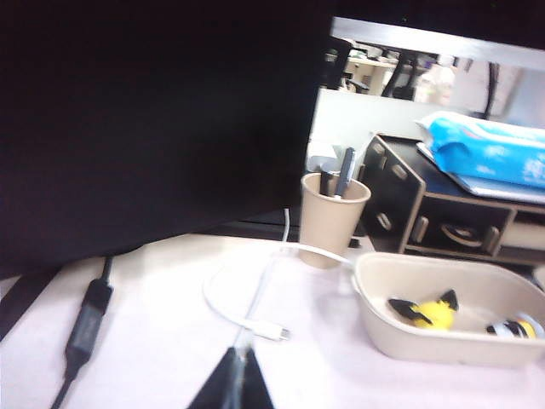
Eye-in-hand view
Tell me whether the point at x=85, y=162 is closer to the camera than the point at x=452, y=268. yes
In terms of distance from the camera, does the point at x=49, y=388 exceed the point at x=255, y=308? no
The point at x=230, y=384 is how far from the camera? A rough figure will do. Looks like 83 millimetres.
